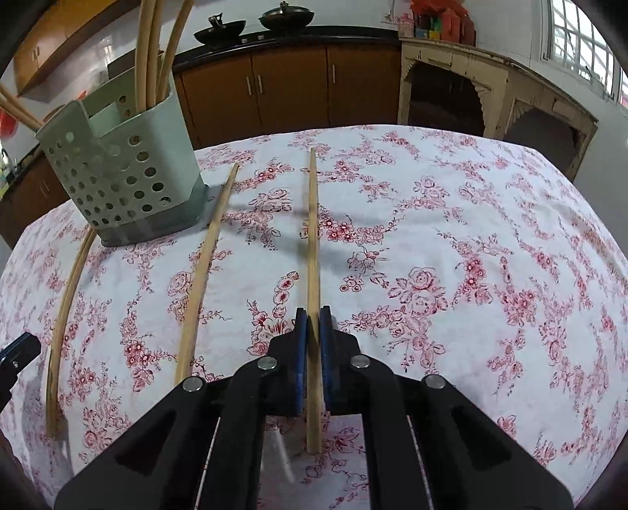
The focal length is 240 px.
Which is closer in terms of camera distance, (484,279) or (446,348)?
(446,348)

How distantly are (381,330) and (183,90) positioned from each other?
1401 mm

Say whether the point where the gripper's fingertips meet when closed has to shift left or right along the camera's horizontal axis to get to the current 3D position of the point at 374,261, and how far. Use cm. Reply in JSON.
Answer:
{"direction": "right", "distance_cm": 3.8}

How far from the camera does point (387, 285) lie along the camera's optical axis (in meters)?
0.142

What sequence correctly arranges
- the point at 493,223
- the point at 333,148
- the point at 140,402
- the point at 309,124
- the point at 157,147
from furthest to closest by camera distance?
1. the point at 309,124
2. the point at 333,148
3. the point at 493,223
4. the point at 157,147
5. the point at 140,402

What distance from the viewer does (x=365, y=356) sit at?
81 mm

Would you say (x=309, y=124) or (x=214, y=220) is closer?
(x=214, y=220)

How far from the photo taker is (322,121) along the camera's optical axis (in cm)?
122.0

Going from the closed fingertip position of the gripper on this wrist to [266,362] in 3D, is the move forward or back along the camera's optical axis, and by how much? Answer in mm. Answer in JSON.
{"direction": "back", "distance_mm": 51}

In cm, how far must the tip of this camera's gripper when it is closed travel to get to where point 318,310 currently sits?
0.6

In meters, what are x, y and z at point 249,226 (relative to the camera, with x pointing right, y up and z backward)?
(-0.049, 0.021, -0.181)

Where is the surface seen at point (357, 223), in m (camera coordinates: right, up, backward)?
(0.033, 0.023, -0.177)

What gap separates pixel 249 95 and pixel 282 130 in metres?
0.289

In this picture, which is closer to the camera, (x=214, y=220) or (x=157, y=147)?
(x=157, y=147)

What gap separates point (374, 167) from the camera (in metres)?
0.229

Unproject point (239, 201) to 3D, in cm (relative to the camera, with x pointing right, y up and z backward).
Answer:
(-6.5, 4.7, -20.2)

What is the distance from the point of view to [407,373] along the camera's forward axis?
0.353 ft

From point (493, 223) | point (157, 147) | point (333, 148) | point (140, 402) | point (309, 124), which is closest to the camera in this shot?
point (140, 402)

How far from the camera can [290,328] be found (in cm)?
12.8

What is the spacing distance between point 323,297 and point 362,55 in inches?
52.44

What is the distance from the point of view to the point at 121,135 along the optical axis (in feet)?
0.353

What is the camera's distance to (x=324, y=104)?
1.138 metres

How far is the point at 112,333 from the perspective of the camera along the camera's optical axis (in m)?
0.123

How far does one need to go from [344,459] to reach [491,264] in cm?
16.2

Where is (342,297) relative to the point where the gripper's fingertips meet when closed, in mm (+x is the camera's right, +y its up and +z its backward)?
(16, 12, -10)

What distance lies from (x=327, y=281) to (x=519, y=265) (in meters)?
0.159

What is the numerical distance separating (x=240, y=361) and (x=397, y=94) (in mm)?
1476
